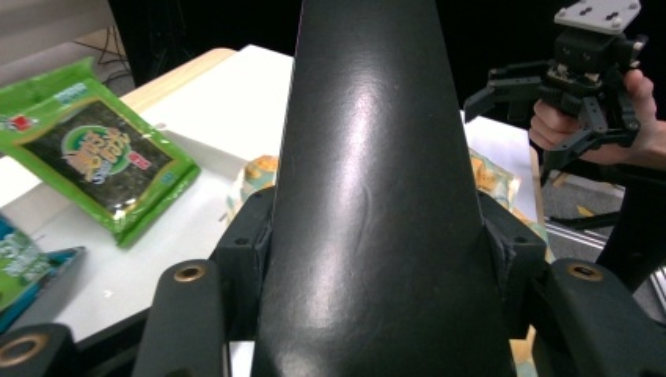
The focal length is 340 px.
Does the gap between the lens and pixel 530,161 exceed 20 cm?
yes

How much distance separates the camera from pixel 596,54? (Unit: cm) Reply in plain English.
The estimated depth of pixel 596,54 from the camera is 29.4 cm.

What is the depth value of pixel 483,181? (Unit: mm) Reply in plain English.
From the lens, pixel 483,181 is about 339 mm away.

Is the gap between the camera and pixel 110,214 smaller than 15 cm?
no

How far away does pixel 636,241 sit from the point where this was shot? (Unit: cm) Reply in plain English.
The range from the camera to pixel 636,241 is 47.1 cm.

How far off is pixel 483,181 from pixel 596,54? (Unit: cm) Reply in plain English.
The distance separating pixel 596,54 and pixel 483,181 is roughly 14.3 cm.

